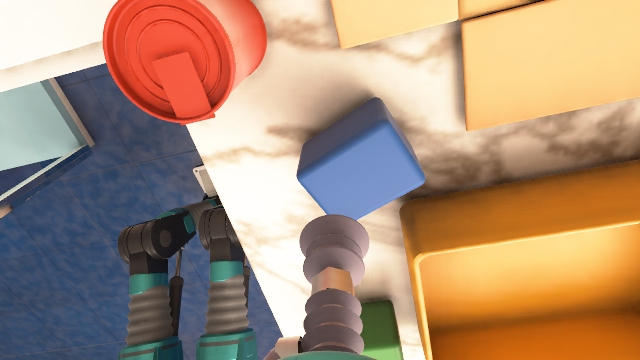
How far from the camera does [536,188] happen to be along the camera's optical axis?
0.191 m

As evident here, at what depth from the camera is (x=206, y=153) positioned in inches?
8.05

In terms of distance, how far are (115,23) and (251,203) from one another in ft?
0.423

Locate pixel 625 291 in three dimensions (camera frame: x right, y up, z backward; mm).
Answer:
(214, -78, -241)

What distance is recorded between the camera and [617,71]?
163mm

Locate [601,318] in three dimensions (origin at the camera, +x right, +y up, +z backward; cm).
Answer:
(20.3, -10.0, -24.8)

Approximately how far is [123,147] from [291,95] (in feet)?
3.934

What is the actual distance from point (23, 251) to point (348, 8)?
184.6 centimetres

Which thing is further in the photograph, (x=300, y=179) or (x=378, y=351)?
(x=378, y=351)

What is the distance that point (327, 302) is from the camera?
0.305 feet

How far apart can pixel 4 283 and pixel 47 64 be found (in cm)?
156.9

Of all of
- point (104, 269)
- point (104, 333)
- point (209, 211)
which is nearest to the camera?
point (209, 211)

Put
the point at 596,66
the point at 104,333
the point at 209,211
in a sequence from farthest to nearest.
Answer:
the point at 104,333, the point at 209,211, the point at 596,66

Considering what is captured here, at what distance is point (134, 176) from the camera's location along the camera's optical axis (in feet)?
4.069

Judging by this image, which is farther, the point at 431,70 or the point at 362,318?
the point at 362,318

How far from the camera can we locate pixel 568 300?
24.7cm

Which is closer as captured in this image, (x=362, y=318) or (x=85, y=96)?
(x=362, y=318)

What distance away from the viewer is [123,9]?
0.364 feet

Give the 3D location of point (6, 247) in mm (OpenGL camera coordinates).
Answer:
(-1313, -283, -1442)

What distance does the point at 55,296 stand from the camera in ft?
5.189

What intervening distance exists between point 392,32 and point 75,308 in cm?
199.4

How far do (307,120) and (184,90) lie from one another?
81 millimetres

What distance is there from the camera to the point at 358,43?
162mm
